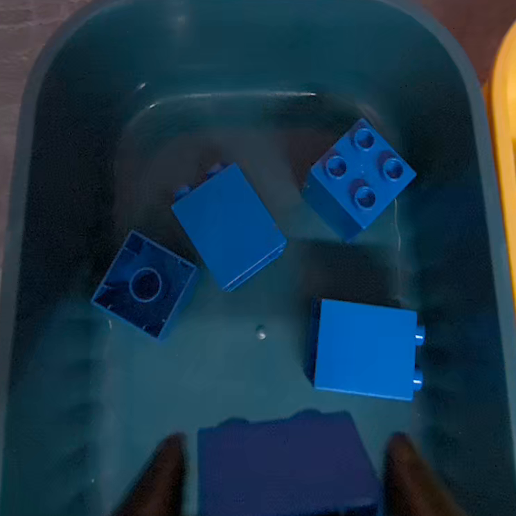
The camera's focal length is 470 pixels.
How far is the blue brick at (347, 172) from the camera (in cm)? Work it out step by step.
Real size ≈ 3.1 cm
Endpoints: (327, 151), (383, 210)
Apparent size = sqrt((383 - 327)^2 + (210 - 151)^2) = 81 px
Distance = focal length * real size / apparent size = 470 * 3.1 / 81 = 18.0 cm
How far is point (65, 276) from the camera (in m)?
0.18
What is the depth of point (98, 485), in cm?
19.0
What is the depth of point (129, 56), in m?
0.20
